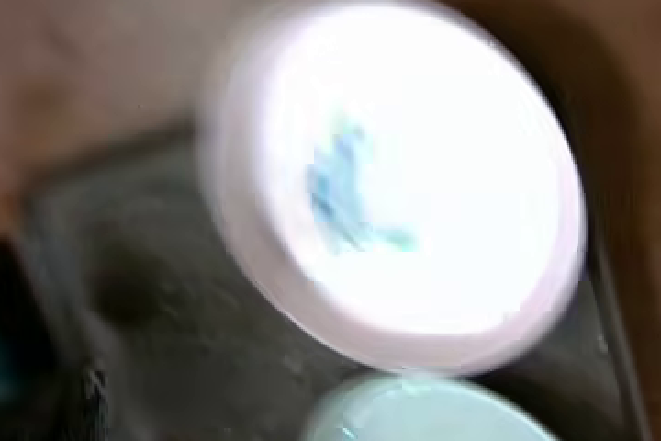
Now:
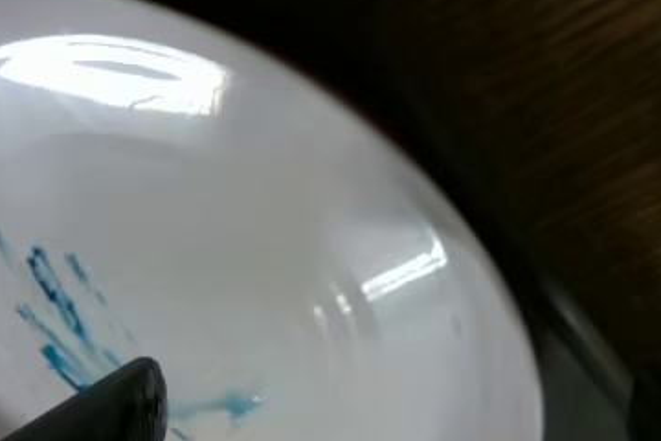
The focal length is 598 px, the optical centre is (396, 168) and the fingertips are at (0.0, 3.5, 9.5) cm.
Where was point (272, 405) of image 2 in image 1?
[414, 246]
